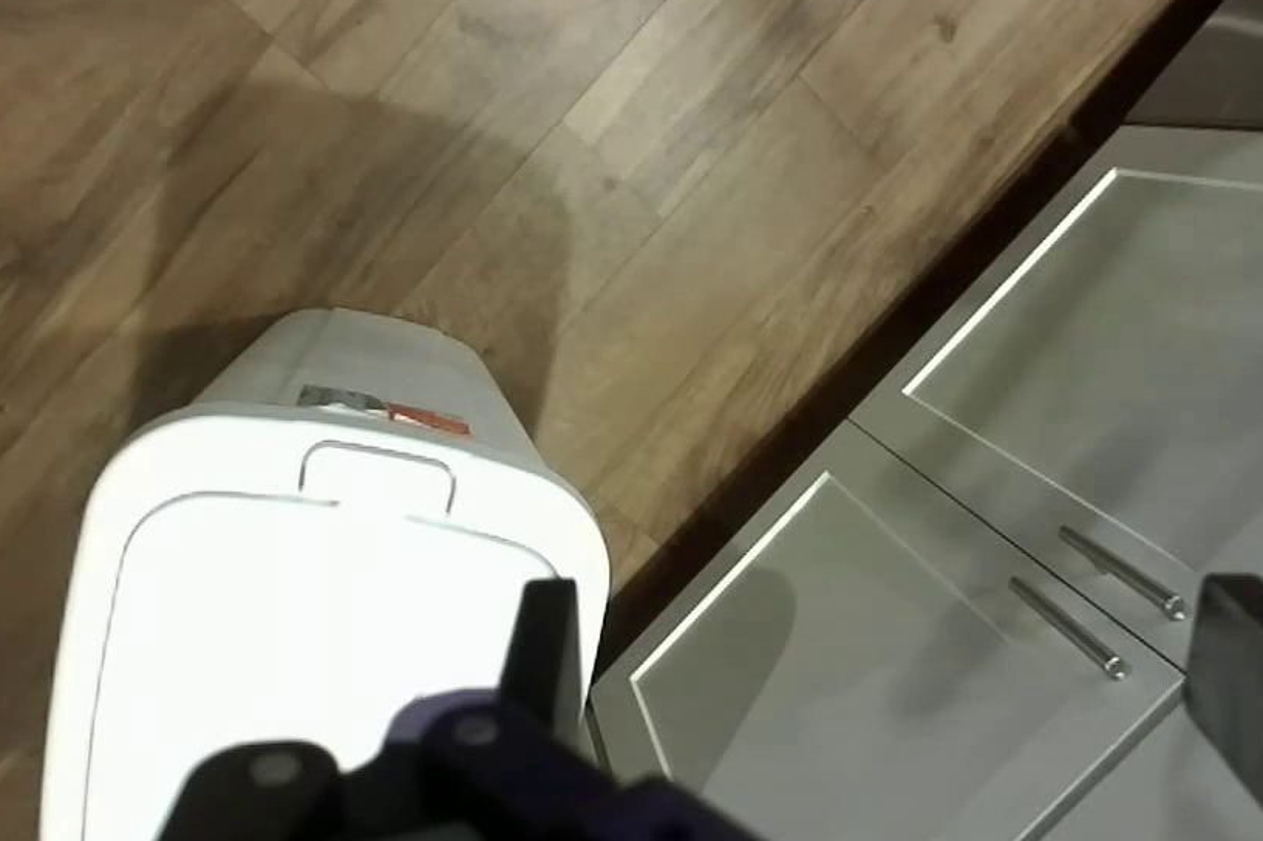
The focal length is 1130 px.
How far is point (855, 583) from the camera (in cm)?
100.6
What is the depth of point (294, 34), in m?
1.091
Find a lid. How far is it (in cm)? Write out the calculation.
Pixel: (288, 667)
Edges: (49, 732), (507, 461)
Span in pixels = √((507 - 49)² + (732 - 461)²) = 532 px
Physical span ≈ 31.7 cm
Distance = focal length · physical span / span in pixels = 1130 · 31.7 / 532 = 67.3 cm
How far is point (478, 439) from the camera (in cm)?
76.8
